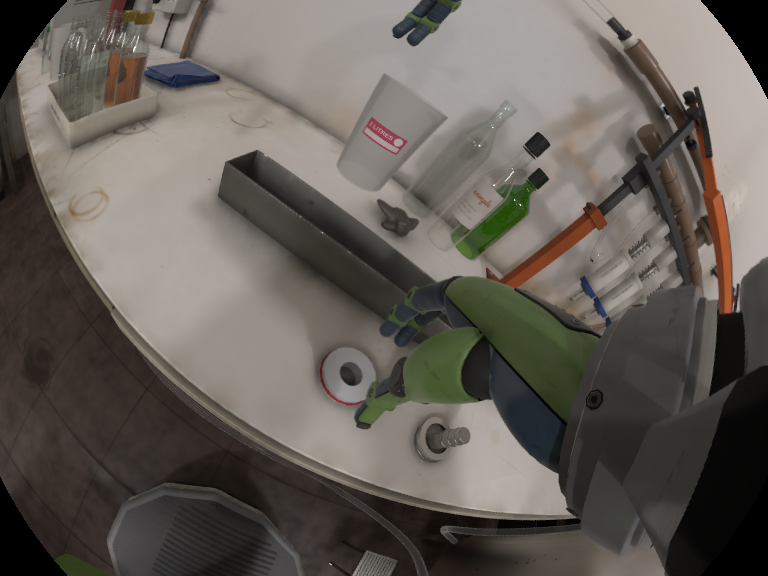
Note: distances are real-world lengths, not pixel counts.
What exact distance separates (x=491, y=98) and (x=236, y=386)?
62.0cm

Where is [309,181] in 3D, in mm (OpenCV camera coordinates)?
(-120, -172, 381)

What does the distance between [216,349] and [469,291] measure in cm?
19.7

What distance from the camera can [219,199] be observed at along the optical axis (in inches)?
10.15

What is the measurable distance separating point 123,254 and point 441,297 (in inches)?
11.08

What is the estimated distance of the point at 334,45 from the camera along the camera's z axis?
39.0cm

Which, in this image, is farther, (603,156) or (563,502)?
(603,156)

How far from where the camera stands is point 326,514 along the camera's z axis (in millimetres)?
760

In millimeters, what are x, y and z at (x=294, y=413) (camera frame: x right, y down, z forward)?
(-75, 105, 189)

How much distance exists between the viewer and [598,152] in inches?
14.79

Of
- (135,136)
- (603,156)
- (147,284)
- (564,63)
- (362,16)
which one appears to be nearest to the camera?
(147,284)

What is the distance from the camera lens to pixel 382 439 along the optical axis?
0.719ft

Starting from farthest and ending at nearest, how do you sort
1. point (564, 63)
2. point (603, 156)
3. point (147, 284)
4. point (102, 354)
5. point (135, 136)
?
1. point (102, 354)
2. point (603, 156)
3. point (564, 63)
4. point (135, 136)
5. point (147, 284)

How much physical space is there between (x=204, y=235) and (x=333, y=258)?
0.15 metres

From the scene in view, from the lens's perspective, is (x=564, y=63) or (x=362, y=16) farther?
(x=362, y=16)

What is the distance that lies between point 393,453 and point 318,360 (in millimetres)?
118

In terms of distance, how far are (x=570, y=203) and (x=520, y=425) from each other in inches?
24.79

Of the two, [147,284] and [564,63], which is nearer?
[147,284]

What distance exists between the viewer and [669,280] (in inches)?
13.45

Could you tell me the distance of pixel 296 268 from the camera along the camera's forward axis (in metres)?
0.28

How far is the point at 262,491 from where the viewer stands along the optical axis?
2.277 ft

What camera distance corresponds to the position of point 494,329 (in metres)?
0.07

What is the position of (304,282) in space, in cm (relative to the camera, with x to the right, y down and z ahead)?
(-8.7, -0.6, 27.2)
